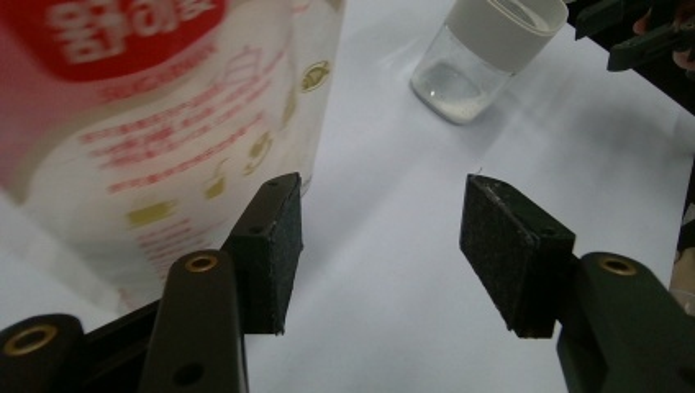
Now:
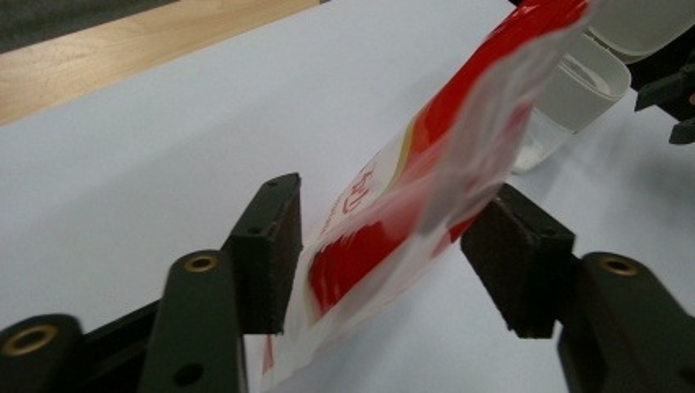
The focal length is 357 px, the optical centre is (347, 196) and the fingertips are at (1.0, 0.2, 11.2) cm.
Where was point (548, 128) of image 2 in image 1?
[485, 72]
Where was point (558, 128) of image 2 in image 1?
[495, 71]
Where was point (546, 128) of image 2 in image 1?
[483, 72]
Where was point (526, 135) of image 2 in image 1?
[464, 81]
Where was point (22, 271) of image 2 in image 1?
out of view
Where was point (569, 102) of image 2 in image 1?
[501, 39]
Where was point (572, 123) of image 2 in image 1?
[509, 65]
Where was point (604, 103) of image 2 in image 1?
[539, 40]
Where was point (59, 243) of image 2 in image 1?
out of view
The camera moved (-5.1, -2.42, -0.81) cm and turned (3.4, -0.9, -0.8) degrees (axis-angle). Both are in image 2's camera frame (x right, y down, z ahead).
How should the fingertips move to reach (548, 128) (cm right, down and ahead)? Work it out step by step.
In image 1: (485, 72)
Lens distortion: small
Corrected for the turn = (485, 72) rotated by (-3.4, 0.9, 0.8) degrees = (490, 97)
Parallax in x = 490 - 548 = -58 px
Pixels from centre = 490 - 347 = 143 px
Depth = (focal length * move right - pixels from centre * move ahead) / parallax = (357 * (-5.1) - 143 * (-0.81)) / (-58) = (-1820.7 - (-115.83)) / (-58) = -1704.87 / (-58) = 29.4 cm
Right of the camera ≈ 16.7 cm
Down from the camera ≈ -5.7 cm
Offset = (right, down, depth) - fingertips = (16.7, -5.7, 29.4) - (1.0, 0.2, 11.2) = (15.7, -5.9, 18.2) cm
Would closing now pinch that exact spot? no
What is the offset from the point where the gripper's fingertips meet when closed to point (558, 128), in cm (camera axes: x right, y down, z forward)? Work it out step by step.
In image 1: (495, 71)
Lens distortion: small
Corrected for the turn = (495, 71) rotated by (-3.4, 0.9, 0.8) degrees = (500, 96)
Parallax in x = 500 - 558 = -58 px
Pixels from centre = 500 - 347 = 153 px
Depth = (focal length * move right - pixels from centre * move ahead) / parallax = (357 * (-5.1) - 153 * (-0.81)) / (-58) = (-1820.7 - (-123.93)) / (-58) = -1696.77 / (-58) = 29.3 cm
Right of the camera = (x - centre x) * depth / focal length = (558 - 347) * 29.3 / 357 = 17.3 cm
Down from the camera = (y - centre y) * depth / focal length = (128 - 196) * 29.3 / 357 = -5.6 cm
Offset = (right, down, depth) - fingertips = (17.3, -5.6, 29.3) - (1.0, 0.2, 11.2) = (16.3, -5.8, 18.1) cm
Would closing now pinch that exact spot? no
